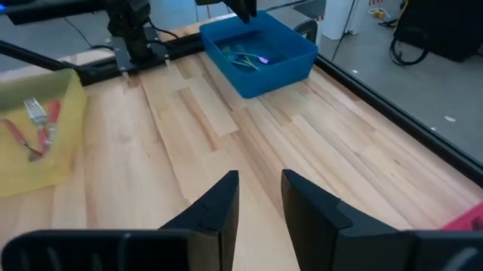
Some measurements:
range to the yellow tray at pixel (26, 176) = 0.362 m
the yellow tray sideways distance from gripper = left by 0.330 m
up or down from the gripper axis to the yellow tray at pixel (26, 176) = down
